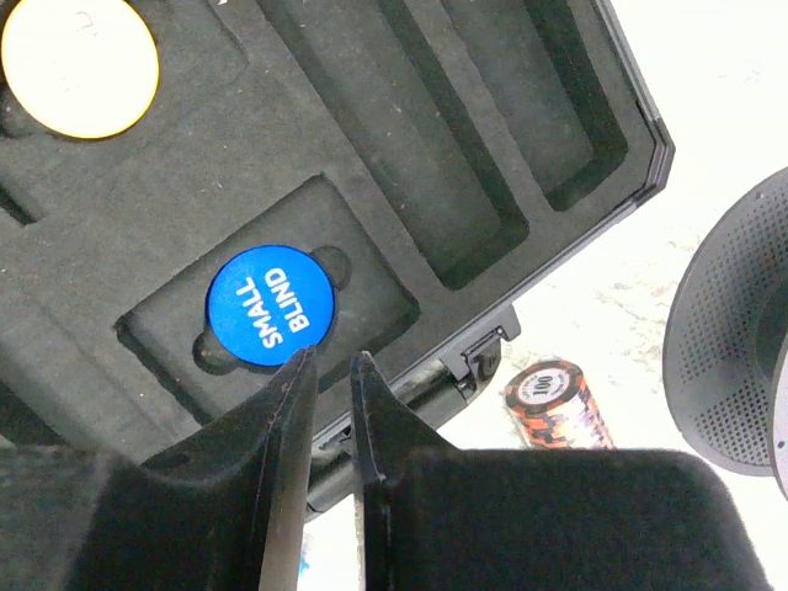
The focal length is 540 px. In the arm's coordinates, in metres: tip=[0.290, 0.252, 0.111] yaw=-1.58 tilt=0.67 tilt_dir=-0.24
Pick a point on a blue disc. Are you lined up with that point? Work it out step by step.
Blue disc: pixel (270, 305)
Where the gripper would land, going straight down: (310, 308)
Gap right in the image: about -0.015 m
Gap up in the image: about 0.002 m
Image right, in the arm's axes = (cos(yaw), sin(yaw)) = (cos(-1.58), sin(-1.58)) = (-0.009, -1.000)
Image up, in the arm's axes = (-sin(yaw), cos(yaw)) = (1.000, -0.009)
Move = gap right * image right + gap up * image up = -0.015 * (-0.009, -1.000) + 0.002 * (1.000, -0.009) = (0.002, 0.015) m
Target = tip + move = (0.290, 0.252) + (0.002, 0.015) = (0.292, 0.267) m
Distance to move = sqrt(0.002^2 + 0.015^2) = 0.015 m
Lined up (within 0.02 m)? 0.015 < 0.02, so yes
